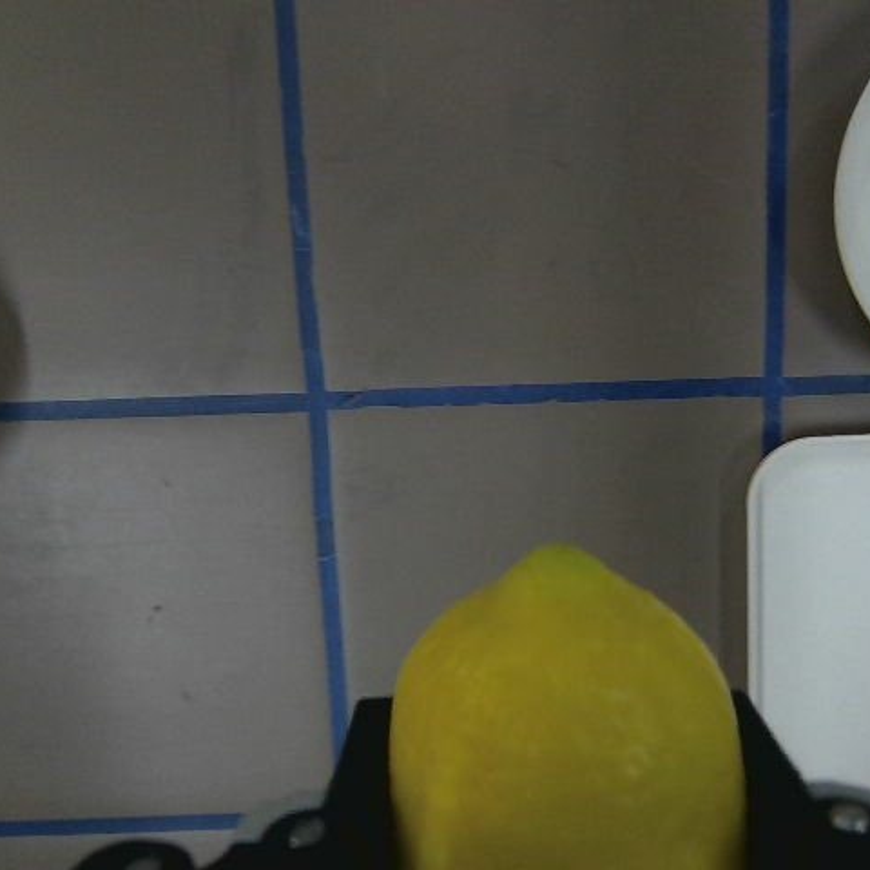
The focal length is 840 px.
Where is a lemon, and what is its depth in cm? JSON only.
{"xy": [566, 729], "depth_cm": 11.9}
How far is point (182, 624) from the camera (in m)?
0.460
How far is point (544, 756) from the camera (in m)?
0.118
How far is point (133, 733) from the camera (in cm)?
47.1
